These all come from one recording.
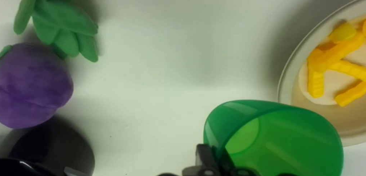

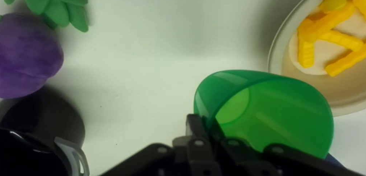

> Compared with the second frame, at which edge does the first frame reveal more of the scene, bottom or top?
top
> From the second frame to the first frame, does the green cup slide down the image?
yes
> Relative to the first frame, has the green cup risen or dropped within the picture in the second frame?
risen
